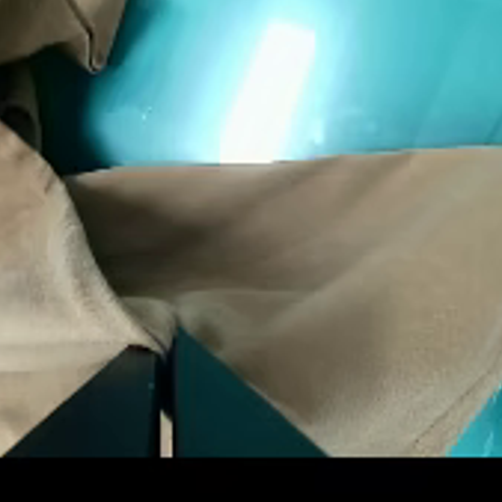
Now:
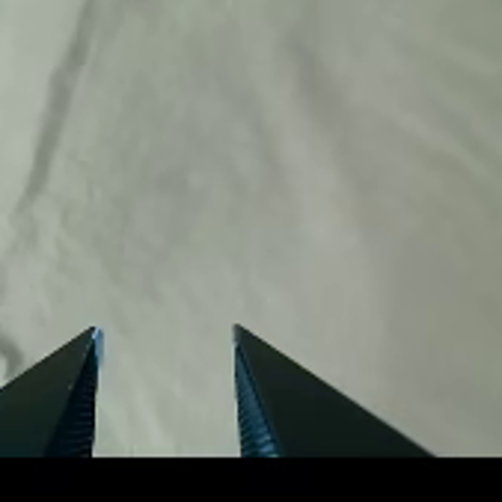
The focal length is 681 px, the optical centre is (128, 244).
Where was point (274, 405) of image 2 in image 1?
on the gripper
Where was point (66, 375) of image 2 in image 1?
on the gripper
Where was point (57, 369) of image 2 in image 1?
on the gripper
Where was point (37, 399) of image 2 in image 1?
on the gripper
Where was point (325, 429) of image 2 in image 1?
on the gripper
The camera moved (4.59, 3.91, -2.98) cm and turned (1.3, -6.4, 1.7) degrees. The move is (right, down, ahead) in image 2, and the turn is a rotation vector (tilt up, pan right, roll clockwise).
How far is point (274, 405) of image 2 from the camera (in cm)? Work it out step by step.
Same point in image 1: it moves with the camera, so can't triangulate
Estimated depth ≈ 12.5 cm
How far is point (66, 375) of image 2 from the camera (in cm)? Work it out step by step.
Same point in image 1: it moves with the camera, so can't triangulate
Estimated depth ≈ 13.7 cm
